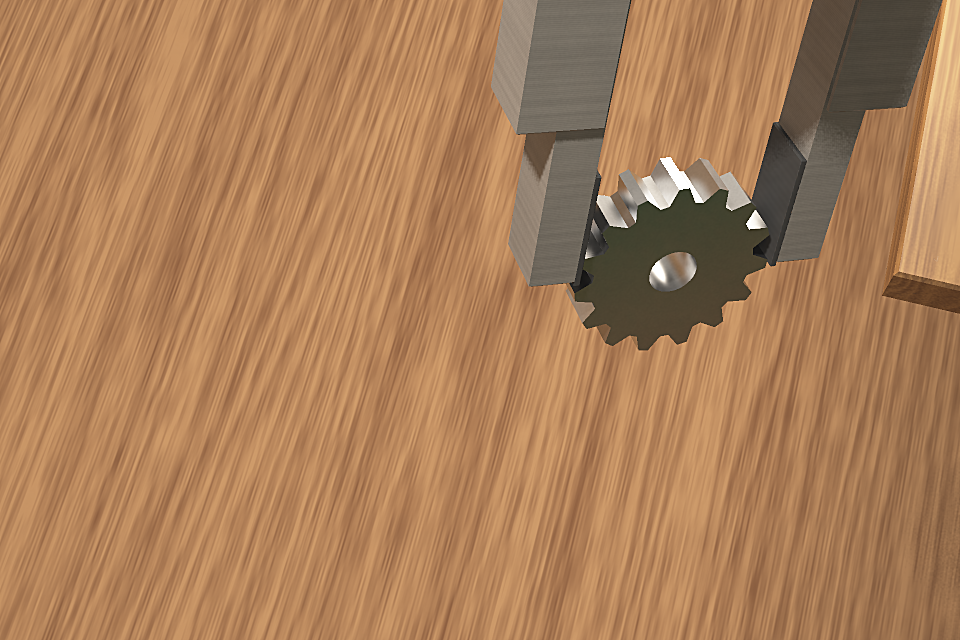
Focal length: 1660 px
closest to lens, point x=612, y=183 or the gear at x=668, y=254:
The gear at x=668, y=254.
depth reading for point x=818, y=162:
43.5 cm.
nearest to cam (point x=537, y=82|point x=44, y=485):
Point x=537, y=82.
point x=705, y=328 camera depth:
178.2 cm.
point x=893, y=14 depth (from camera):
40.8 cm.
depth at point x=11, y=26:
192.5 cm.
